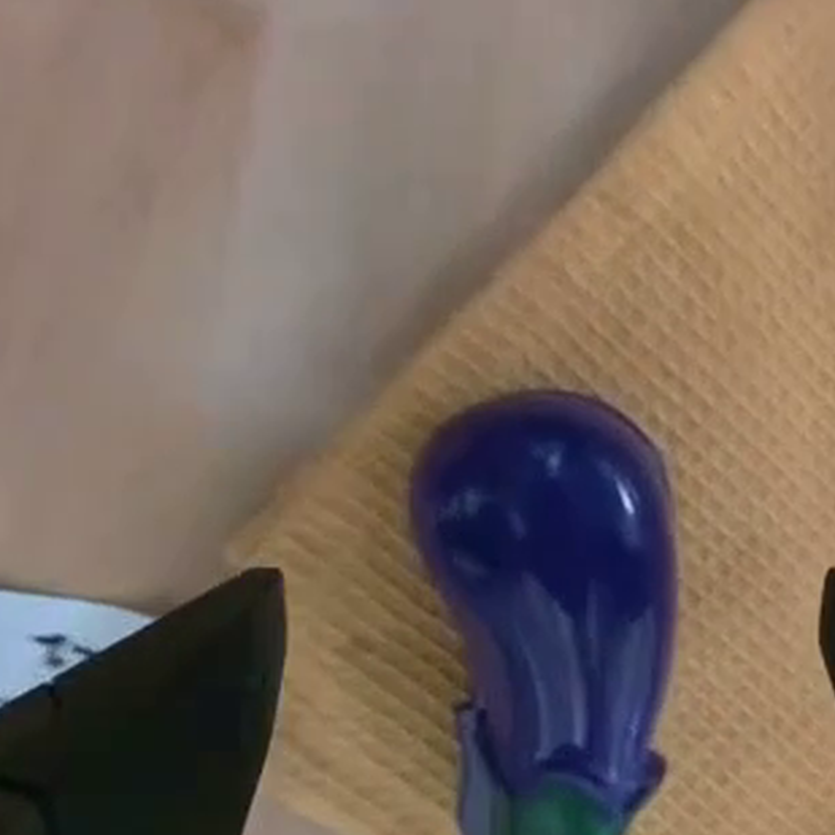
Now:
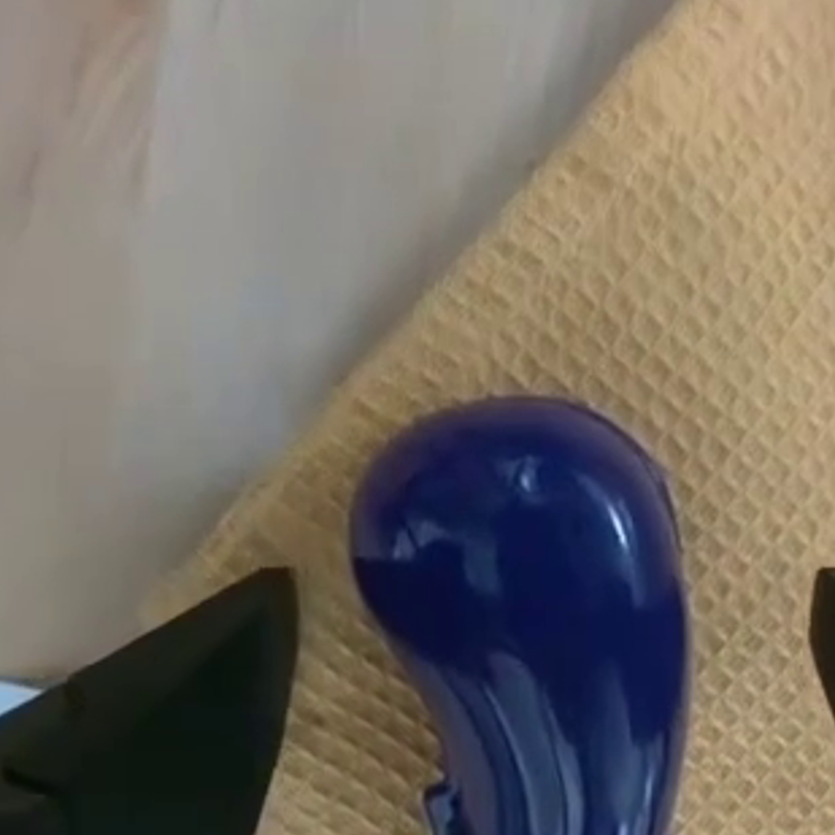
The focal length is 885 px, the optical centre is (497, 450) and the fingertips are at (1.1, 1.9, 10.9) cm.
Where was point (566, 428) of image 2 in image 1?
[586, 419]
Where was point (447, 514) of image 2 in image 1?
[486, 485]
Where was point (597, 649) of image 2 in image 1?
[606, 598]
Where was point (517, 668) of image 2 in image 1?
[539, 612]
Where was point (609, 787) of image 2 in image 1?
[607, 706]
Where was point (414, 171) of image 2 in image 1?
[470, 177]
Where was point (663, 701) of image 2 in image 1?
[655, 645]
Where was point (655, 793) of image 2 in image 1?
[645, 712]
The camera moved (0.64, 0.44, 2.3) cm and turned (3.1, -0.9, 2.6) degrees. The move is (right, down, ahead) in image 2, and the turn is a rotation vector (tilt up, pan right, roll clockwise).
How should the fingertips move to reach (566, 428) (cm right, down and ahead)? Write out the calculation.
In image 1: (586, 419)
Lens distortion: small
Corrected for the turn = (586, 419) rotated by (-3.1, 0.9, -2.6) degrees = (600, 463)
Shift in y = 463 - 428 = 35 px
Pixels from centre = 463 - 450 = 13 px
Depth = (focal length · move down - pixels from centre · move ahead) / shift = (885 · 0.44 - 13 · 2.3) / 35 = (389.4 - 29.9) / 35 = 359.5 / 35 = 10.3 cm
Right of the camera = (x - centre x) · depth / focal length = (566 - 497) · 10.3 / 885 = 0.8 cm
Down from the camera = (y - centre y) · depth / focal length = (428 - 450) · 10.3 / 885 = -0.3 cm
Offset = (right, down, depth) - fingertips = (0.8, -0.3, 10.3) - (1.1, 1.9, 10.9) = (-0.3, -2.2, -0.6) cm
Between the fingers? no
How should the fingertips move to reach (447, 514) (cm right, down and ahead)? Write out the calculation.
In image 1: (486, 485)
Lens distortion: small
Corrected for the turn = (486, 485) rotated by (-3.1, 0.9, -2.6) degrees = (503, 533)
Shift in x = 503 - 447 = 56 px
Pixels from centre = 503 - 497 = 6 px
Depth = (focal length · move right - pixels from centre · move ahead) / shift = (885 · 0.64 - 6 · 2.3) / 56 = (566.4 - 13.8) / 56 = 552.6 / 56 = 9.9 cm
Right of the camera = (x - centre x) · depth / focal length = (447 - 497) · 9.9 / 885 = -0.6 cm
Down from the camera = (y - centre y) · depth / focal length = (514 - 450) · 9.9 / 885 = 0.7 cm
Offset = (right, down, depth) - fingertips = (-0.6, 0.7, 9.9) - (1.1, 1.9, 10.9) = (-1.7, -1.2, -1.0) cm
Between the fingers? maybe
